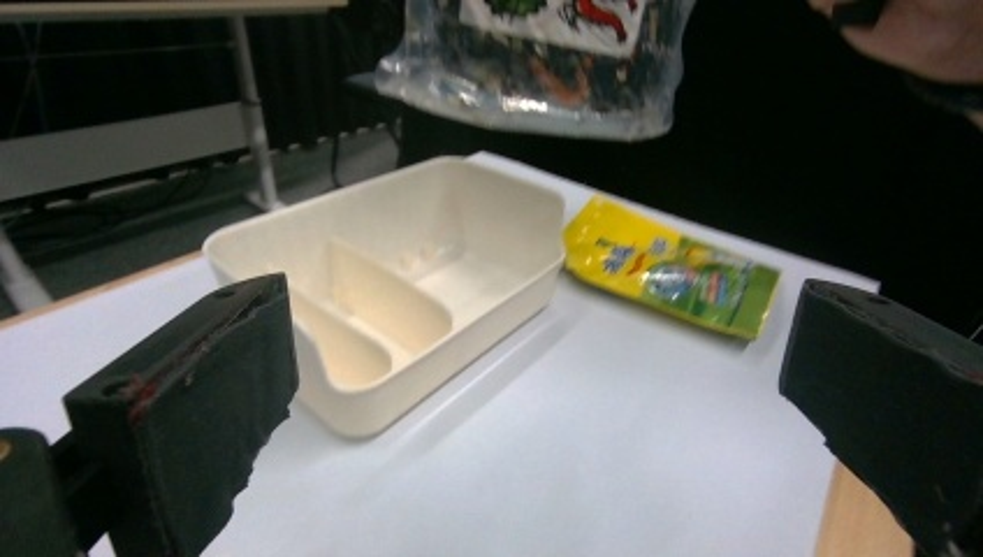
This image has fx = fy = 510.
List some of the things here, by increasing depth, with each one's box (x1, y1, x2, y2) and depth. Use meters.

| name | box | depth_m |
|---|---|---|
| white plastic tray | [204, 158, 563, 436] | 0.340 |
| yellow snack packet | [563, 195, 779, 339] | 0.494 |

